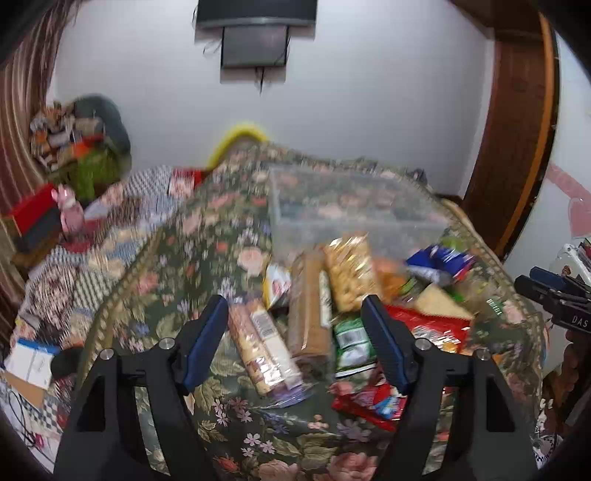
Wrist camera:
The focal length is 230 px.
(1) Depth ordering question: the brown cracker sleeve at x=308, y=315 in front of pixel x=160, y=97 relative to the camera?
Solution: Yes
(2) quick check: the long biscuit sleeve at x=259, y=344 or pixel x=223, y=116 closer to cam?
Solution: long biscuit sleeve at x=259, y=344
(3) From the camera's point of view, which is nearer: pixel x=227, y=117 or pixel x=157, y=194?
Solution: pixel x=157, y=194
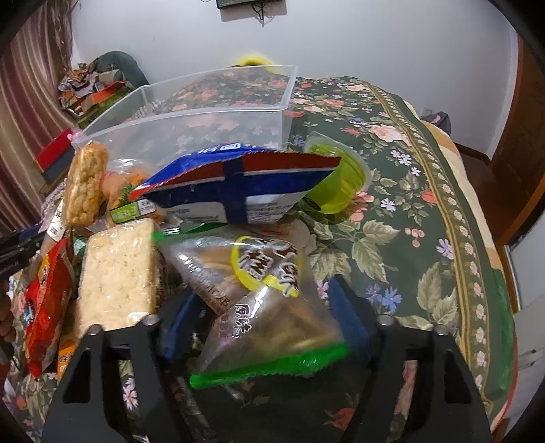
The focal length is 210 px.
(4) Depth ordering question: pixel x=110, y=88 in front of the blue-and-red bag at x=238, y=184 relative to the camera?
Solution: No
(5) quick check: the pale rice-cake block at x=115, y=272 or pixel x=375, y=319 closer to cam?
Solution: pixel x=375, y=319
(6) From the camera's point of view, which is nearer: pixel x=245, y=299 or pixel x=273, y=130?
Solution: pixel x=245, y=299
